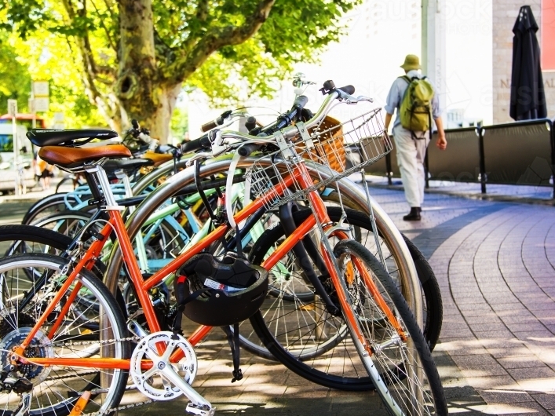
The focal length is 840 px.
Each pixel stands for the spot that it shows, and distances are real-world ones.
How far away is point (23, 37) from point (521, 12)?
9.76m

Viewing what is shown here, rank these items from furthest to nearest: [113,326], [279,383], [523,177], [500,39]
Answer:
[500,39] → [523,177] → [279,383] → [113,326]

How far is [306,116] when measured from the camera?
3420 millimetres

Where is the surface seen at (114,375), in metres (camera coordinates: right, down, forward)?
(-0.63, 0.64, 3.23)

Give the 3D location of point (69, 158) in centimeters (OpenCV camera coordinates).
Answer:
(-81, -19, 330)

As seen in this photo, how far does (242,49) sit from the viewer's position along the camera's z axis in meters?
27.1

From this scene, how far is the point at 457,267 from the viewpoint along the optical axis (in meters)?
7.19

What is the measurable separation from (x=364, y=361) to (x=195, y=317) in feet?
2.22

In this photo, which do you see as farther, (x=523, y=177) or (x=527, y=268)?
(x=523, y=177)

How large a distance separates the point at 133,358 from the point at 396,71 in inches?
1041

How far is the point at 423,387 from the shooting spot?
2.96 metres

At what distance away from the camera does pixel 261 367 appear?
4.46m

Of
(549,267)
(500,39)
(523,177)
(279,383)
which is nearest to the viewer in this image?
(279,383)

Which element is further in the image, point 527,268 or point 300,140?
point 527,268

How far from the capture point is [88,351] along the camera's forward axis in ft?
11.0

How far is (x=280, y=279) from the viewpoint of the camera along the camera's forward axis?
12.7 ft

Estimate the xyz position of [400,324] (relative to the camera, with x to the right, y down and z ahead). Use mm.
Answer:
(442, 418, 3014)

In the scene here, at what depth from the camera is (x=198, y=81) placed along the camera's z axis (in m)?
34.1

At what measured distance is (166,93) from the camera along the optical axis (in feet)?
48.9

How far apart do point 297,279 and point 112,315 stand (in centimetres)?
94

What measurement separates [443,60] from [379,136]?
11.8m

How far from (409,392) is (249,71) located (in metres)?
28.5

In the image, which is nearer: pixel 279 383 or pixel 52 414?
pixel 52 414
